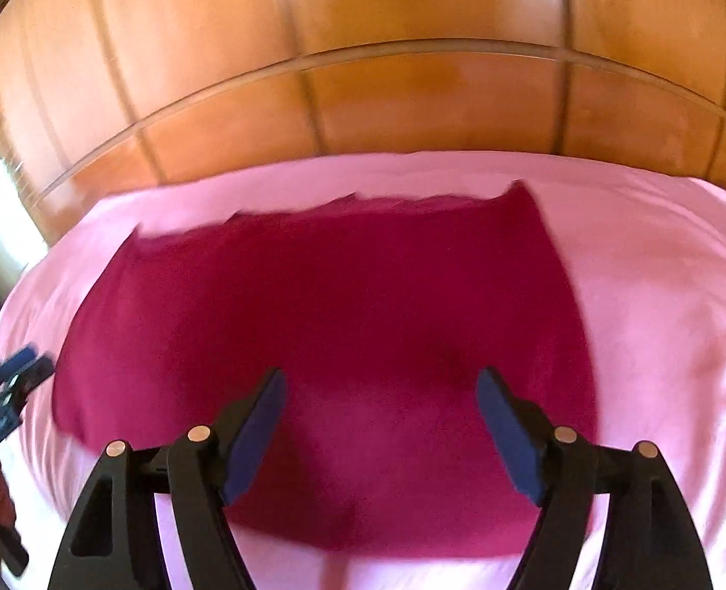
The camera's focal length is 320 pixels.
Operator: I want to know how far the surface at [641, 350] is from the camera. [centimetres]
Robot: 14.0
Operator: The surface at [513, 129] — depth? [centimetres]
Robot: 38.0
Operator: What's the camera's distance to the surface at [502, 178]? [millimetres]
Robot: 318
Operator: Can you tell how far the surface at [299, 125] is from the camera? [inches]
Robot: 17.4
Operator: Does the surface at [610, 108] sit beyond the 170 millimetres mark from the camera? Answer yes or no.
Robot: yes
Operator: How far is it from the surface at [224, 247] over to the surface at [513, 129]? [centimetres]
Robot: 41.8
